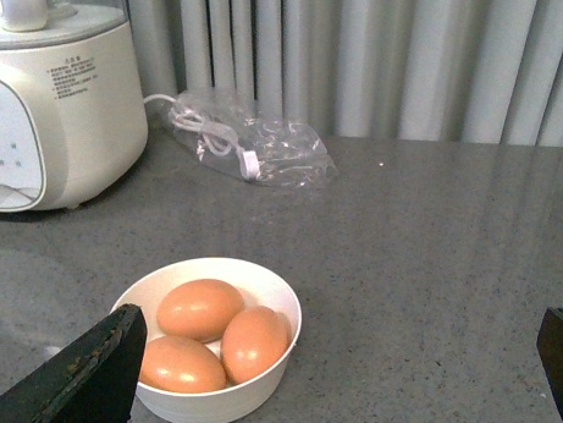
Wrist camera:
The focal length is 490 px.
Query: Tell me the distance between the camera and the egg located at (199, 308).
Result: 31.5 centimetres
Query: Tell me if the egg located at (199, 308) is further right than the fingers. Yes or no?
Result: no
Query: How far apart are the jaw tips and the bowl located at (261, 287)?
Result: 24.5 centimetres
